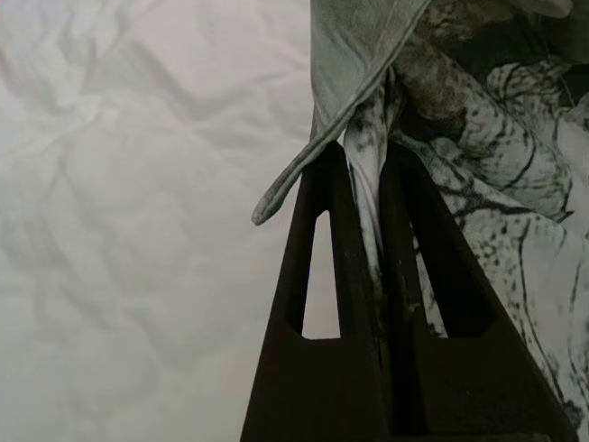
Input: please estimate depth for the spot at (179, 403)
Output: 41.2 cm
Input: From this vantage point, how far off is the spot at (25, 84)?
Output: 60.6 cm
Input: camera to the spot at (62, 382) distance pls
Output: 42.8 cm
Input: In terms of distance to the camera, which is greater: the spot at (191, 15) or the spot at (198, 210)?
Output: the spot at (191, 15)
